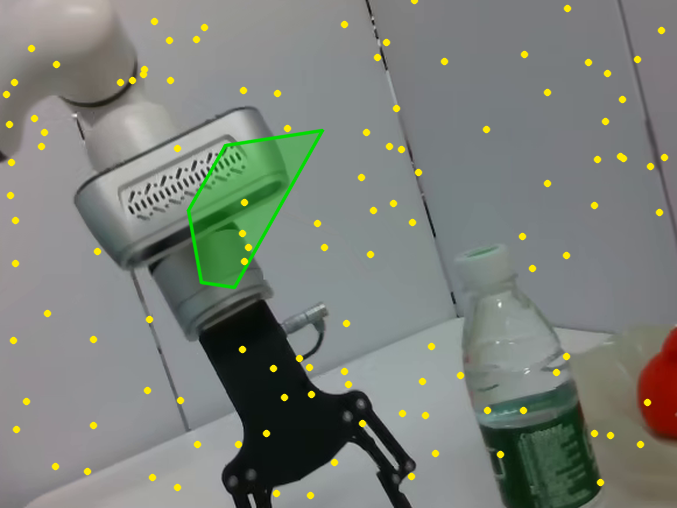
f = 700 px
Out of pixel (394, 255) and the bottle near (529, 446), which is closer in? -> bottle near (529, 446)
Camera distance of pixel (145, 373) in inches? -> 33.7
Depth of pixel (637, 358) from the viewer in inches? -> 21.7
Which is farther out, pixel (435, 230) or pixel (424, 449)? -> pixel (435, 230)
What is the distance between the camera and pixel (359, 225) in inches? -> 37.7
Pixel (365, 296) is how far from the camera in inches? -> 37.9
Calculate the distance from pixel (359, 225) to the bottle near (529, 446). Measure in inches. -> 23.1
